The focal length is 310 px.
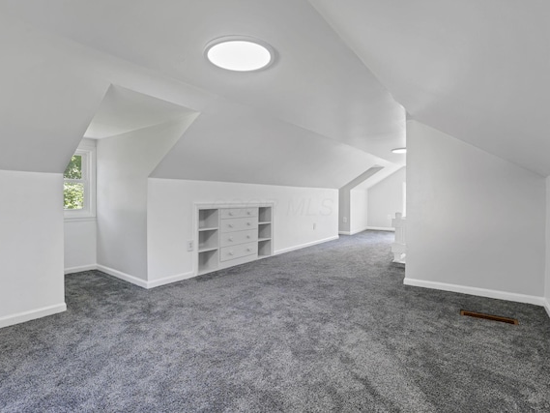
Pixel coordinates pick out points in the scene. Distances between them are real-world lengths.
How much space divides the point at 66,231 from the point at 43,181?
1.60 meters

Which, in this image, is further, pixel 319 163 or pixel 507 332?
pixel 319 163

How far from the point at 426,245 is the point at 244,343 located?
245cm

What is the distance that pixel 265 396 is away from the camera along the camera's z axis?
1599 millimetres

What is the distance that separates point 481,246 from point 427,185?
0.83m

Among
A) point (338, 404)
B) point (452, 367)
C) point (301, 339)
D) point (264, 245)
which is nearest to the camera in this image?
point (338, 404)

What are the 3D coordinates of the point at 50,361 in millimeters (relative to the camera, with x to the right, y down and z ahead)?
(-1428, 985, 1929)

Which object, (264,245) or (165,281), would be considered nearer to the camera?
(165,281)

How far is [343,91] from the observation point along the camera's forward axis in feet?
8.26

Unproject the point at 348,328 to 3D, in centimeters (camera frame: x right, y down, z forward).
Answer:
(58, 96, 242)

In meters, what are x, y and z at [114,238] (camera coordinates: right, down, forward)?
(-2.11, 0.42, 3.98)

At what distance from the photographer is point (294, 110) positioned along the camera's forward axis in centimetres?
310

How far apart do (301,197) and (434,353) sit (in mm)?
4430

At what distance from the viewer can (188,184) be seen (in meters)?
3.90

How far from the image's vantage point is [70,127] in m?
2.47

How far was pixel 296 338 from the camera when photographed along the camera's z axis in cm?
225

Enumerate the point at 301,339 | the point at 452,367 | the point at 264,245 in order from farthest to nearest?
the point at 264,245 > the point at 301,339 > the point at 452,367

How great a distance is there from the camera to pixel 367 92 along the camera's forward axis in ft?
8.35

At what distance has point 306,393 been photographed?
1619 mm

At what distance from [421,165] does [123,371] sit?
135 inches

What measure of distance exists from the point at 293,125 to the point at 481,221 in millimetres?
2323

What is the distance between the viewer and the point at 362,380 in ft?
5.68

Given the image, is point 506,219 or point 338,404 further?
point 506,219
